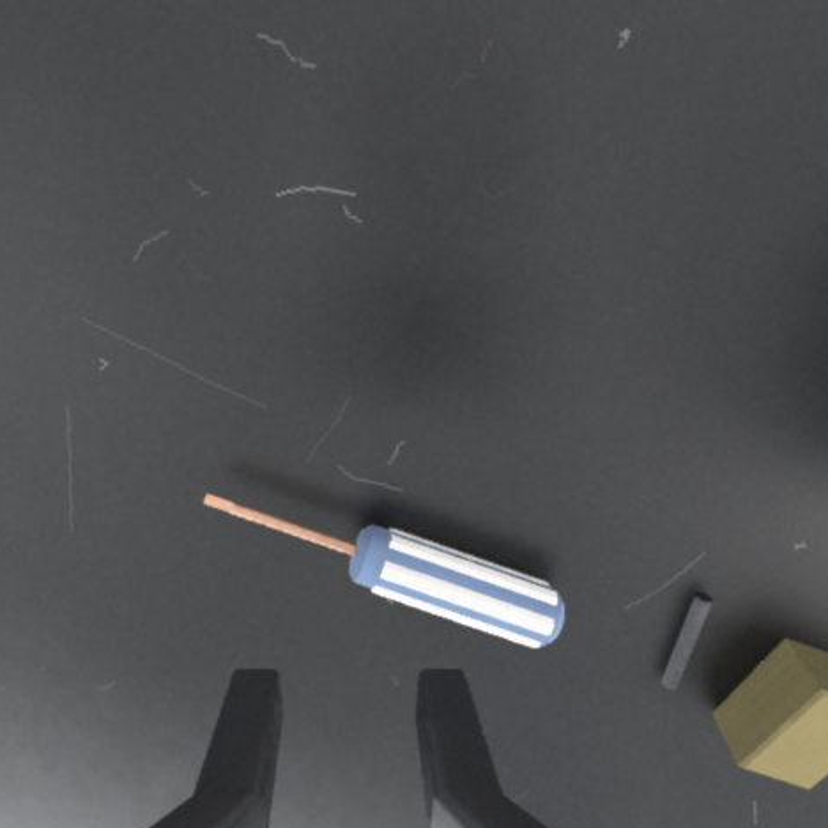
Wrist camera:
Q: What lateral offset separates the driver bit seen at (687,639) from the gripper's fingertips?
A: 12.6 centimetres to the right
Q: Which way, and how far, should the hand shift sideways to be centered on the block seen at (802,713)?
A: 15.7 centimetres to the right
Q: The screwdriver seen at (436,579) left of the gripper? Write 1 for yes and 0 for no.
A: 0
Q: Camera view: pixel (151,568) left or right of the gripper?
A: Left
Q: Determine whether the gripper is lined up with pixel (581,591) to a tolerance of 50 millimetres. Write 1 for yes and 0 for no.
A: 0
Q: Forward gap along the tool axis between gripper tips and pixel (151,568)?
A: About 10.9 centimetres
